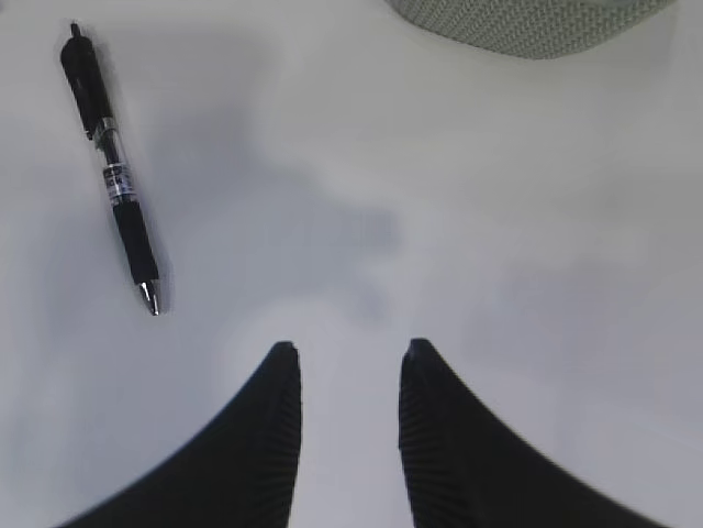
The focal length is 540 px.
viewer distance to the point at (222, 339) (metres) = 0.258
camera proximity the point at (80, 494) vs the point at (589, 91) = point at (80, 494)
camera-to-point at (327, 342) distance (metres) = 0.267
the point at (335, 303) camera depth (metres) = 0.271
